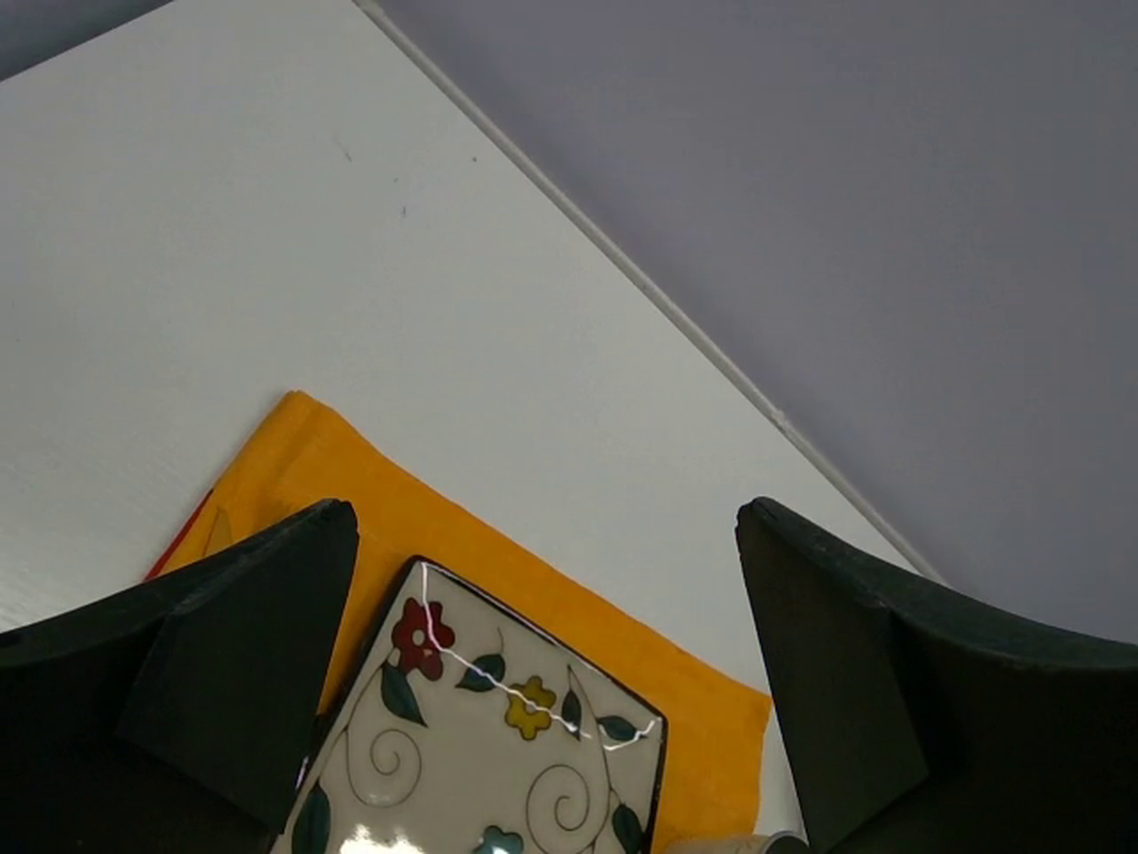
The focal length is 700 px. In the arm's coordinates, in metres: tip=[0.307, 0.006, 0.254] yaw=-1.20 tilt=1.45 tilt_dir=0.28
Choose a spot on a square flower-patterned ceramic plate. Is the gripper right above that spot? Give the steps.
Square flower-patterned ceramic plate: pixel (480, 739)
Going straight down, the gripper lands at: (226, 680)
Offset right in the picture ≈ 0.133 m
Offset up in the picture ≈ -0.014 m
Picture right, in the arm's axes = (cos(yaw), sin(yaw)) = (cos(-1.20), sin(-1.20)) = (0.362, -0.932)
Picture up, in the arm's axes = (-sin(yaw), cos(yaw)) = (0.932, 0.362)
Move = offset right × picture right + offset up × picture up = 0.133 × (0.362, -0.932) + (-0.014) × (0.932, 0.362) = (0.035, -0.129) m
Goal = tip + move = (0.307, 0.006) + (0.035, -0.129) = (0.342, -0.123) m
Distance to move = √(0.035² + (-0.129)²) = 0.134 m
Lined up (within 0.02 m)? 0.134 ≥ 0.02, so no
